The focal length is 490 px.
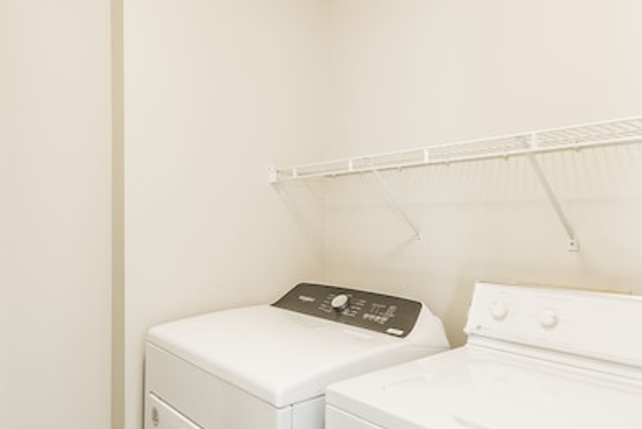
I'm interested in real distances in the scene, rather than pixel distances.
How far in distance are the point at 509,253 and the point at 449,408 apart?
72 centimetres

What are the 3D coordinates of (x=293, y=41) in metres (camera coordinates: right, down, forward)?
(-0.12, -0.73, 2.08)

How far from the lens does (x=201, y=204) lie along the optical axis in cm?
176

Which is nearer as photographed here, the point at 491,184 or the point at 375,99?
the point at 491,184

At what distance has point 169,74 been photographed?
5.49 ft

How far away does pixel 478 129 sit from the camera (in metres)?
1.63

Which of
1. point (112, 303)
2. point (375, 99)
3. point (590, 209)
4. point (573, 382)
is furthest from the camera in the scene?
point (375, 99)

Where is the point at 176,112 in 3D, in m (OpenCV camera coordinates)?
(-0.51, -0.36, 1.69)

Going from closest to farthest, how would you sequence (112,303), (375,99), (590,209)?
(590,209)
(112,303)
(375,99)

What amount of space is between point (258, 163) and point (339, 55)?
0.62 metres

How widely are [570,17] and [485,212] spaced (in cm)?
59

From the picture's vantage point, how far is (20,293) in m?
1.46

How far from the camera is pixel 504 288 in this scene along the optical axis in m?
1.38

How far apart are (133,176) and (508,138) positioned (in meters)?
1.12

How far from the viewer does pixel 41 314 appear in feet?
4.90

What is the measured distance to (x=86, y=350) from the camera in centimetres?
159

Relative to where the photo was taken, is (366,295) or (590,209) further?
(366,295)

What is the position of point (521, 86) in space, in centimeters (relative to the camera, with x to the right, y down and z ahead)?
(59, -38, 154)

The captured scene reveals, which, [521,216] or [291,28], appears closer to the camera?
[521,216]

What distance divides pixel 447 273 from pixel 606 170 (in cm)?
57

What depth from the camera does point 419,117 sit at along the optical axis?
1.81 meters

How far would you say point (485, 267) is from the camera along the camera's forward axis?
1611mm

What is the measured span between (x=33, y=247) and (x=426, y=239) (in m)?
1.31
